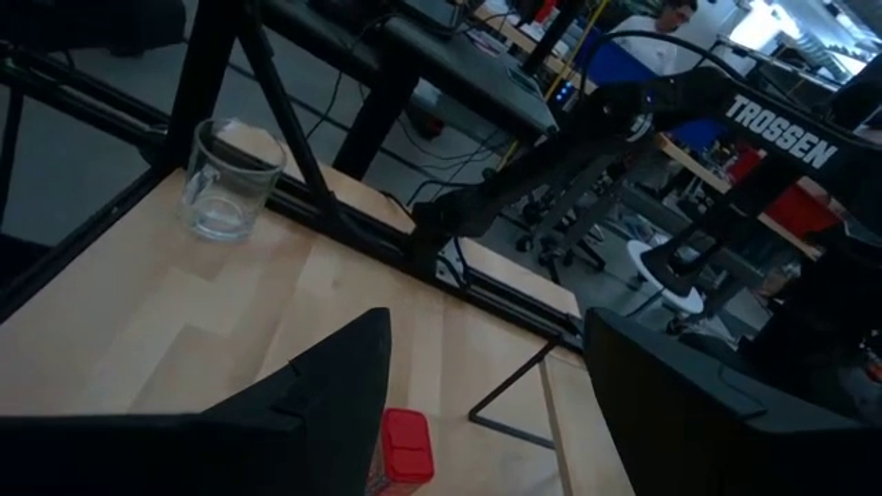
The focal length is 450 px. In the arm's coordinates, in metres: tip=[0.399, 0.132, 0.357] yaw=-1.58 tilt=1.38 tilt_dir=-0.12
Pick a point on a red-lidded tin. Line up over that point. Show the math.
Red-lidded tin: pixel (403, 466)
Going straight down, the gripper lands: below the picture
Error right in the picture: about 0.104 m
Error up in the picture: about 0.136 m
Picture right, in the arm's axes = (cos(yaw), sin(yaw)) = (cos(-1.58), sin(-1.58)) = (-0.009, -1.000)
Picture up, in the arm's axes = (-sin(yaw), cos(yaw)) = (1.000, -0.009)
Move = error right * picture right + error up * picture up = 0.104 * (-0.009, -1.000) + 0.136 * (1.000, -0.009) = (0.135, -0.105) m
Target = tip + move = (0.399, 0.132) + (0.135, -0.105) = (0.534, 0.027) m
Distance to move = sqrt(0.135^2 + (-0.105)^2) = 0.171 m
Lined up already (within 0.02 m)? 0.171 >= 0.02, so no
